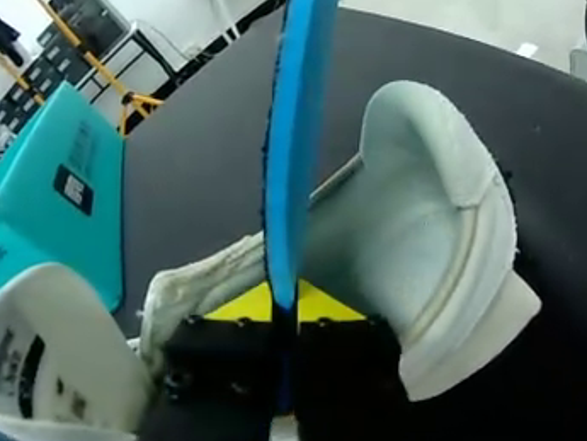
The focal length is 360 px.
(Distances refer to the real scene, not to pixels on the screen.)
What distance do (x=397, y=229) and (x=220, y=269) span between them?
0.207 feet

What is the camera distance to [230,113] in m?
0.420

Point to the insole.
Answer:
(298, 94)

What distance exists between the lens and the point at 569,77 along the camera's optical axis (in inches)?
7.43

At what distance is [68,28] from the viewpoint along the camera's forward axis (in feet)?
6.064

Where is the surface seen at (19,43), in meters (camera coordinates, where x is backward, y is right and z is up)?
(-1.705, -1.903, 1.120)

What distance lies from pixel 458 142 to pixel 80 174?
42.8 cm

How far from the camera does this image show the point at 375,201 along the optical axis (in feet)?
0.403

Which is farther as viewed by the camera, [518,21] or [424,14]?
[424,14]

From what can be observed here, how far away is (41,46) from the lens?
1.921 metres

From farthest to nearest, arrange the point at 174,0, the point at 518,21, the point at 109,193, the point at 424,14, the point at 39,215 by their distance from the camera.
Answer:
the point at 174,0 > the point at 424,14 > the point at 518,21 > the point at 109,193 > the point at 39,215

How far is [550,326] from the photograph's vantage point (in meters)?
0.135

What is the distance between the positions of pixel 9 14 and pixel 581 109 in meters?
3.330

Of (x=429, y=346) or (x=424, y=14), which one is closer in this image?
(x=429, y=346)

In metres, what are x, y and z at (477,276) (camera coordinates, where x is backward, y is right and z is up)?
(-0.099, 0.056, -0.019)

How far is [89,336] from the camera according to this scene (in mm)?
107

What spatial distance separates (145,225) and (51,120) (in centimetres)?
20.6

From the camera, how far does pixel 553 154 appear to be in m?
0.175
